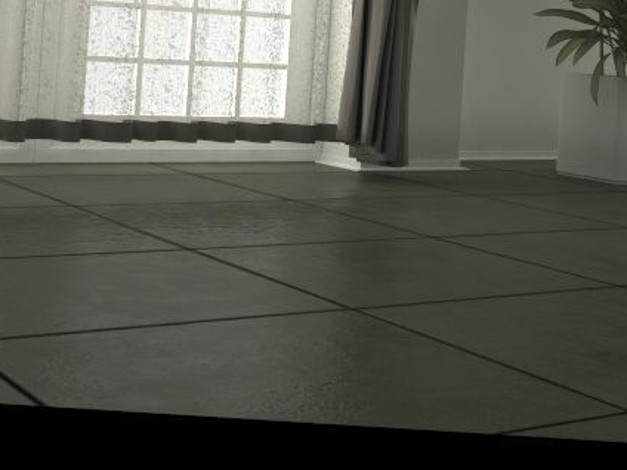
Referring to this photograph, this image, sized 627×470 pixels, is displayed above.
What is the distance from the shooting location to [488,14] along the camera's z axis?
4.84 metres

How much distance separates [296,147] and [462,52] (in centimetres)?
65

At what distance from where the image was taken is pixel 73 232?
2.74m

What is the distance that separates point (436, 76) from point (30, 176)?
144cm

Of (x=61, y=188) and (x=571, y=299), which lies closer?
(x=571, y=299)

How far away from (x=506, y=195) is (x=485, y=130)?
118 centimetres

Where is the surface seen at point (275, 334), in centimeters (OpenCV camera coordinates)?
(-5, 14, 192)

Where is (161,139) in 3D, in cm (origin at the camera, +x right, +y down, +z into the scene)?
(-44, -28, 387)

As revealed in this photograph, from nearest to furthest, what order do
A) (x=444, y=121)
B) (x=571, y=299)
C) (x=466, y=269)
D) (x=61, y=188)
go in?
(x=571, y=299) → (x=466, y=269) → (x=61, y=188) → (x=444, y=121)

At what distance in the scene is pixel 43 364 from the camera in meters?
1.71

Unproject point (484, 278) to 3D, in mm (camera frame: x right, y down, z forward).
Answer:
(315, 81, 2435)

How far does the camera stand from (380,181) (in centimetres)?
400

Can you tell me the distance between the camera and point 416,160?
4402 mm

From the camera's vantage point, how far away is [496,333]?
6.52 feet

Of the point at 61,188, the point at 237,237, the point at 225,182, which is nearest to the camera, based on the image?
the point at 237,237

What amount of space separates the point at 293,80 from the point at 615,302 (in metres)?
1.96

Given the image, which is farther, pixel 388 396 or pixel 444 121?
pixel 444 121

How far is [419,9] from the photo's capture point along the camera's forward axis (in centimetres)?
431

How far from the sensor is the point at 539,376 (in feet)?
5.73

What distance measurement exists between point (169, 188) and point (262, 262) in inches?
43.5

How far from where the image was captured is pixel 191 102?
3.81 m

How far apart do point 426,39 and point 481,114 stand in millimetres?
640

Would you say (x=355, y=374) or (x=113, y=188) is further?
(x=113, y=188)
